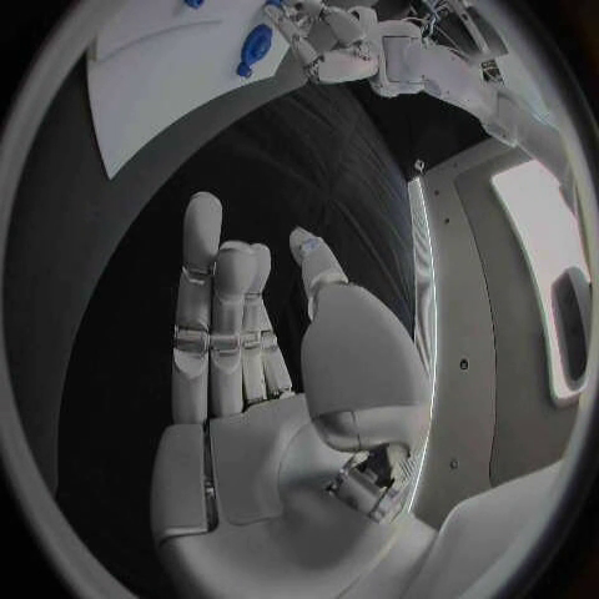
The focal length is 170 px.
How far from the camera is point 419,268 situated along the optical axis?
1.82 m

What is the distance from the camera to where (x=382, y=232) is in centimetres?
130.4

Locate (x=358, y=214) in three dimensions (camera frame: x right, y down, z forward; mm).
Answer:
(451, -483, 1077)

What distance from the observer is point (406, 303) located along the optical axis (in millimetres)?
1470

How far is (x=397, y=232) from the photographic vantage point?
155.7cm

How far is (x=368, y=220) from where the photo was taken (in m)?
1.17

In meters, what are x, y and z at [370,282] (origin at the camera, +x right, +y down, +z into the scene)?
(0.515, -0.092, 1.081)

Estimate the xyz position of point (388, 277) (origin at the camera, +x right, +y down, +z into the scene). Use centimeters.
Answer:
(79.0, -14.7, 128.0)

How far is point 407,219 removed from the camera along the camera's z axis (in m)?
1.87

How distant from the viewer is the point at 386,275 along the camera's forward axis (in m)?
1.25

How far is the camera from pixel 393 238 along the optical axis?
1465 mm

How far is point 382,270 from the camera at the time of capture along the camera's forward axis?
122.4cm
